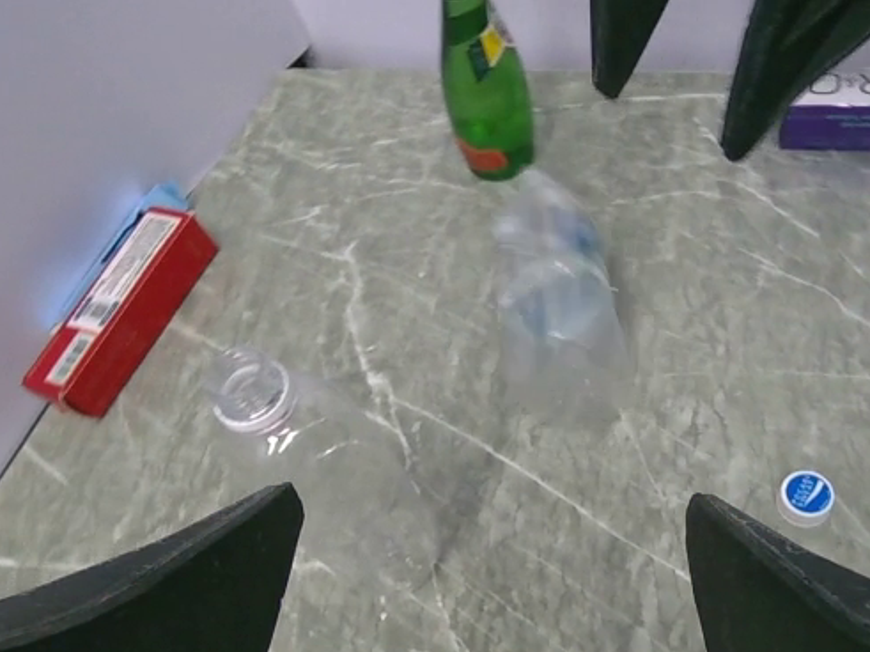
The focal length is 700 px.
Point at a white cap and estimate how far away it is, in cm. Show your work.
Pixel: (805, 500)
Edge pixels: (793, 523), (817, 474)
Apparent size = sqrt((817 - 793)^2 + (523 - 474)^2) = 55 px
Actual size: about 3.2 cm
Depth = focal length * actual size / apparent size = 700 * 3.2 / 55 = 40.7 cm
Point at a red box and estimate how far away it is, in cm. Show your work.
Pixel: (91, 355)
Edge pixels: (58, 403), (190, 215)
Apparent size = sqrt((190 - 58)^2 + (403 - 215)^2) = 230 px
Actual size: about 18.8 cm
Depth = focal length * actual size / apparent size = 700 * 18.8 / 230 = 57.2 cm
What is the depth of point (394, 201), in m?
0.61
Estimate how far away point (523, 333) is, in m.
0.51
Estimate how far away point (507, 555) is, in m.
0.43
